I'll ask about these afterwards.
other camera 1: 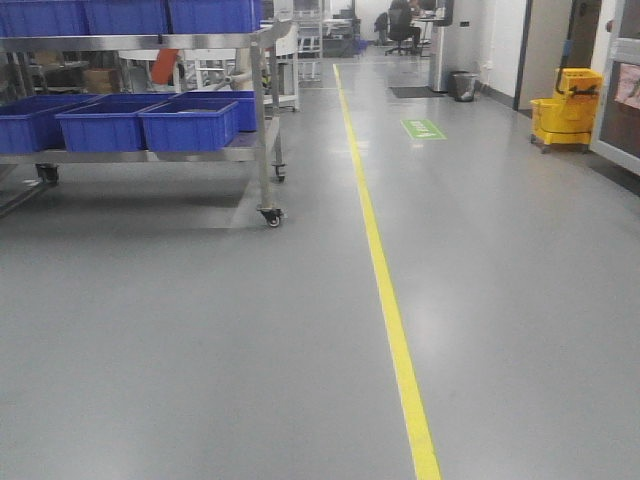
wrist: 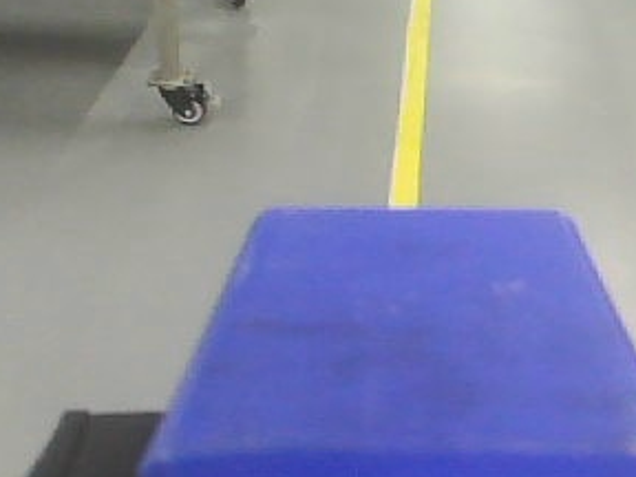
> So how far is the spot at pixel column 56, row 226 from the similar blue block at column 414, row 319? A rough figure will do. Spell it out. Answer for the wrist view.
one hundred ninety-four centimetres
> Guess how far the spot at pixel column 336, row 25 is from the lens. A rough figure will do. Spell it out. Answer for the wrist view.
two hundred seventy-five centimetres
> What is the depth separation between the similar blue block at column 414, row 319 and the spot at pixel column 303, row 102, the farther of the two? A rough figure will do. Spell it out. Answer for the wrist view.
two hundred twenty-eight centimetres
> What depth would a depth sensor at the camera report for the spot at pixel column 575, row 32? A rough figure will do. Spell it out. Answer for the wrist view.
two hundred seventy-one centimetres
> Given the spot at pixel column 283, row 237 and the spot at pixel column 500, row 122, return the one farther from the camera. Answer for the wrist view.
the spot at pixel column 500, row 122
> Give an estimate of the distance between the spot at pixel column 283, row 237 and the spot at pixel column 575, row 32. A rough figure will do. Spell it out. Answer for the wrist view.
two hundred seventy-two centimetres
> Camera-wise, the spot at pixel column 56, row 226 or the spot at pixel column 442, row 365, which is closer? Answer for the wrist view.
the spot at pixel column 442, row 365
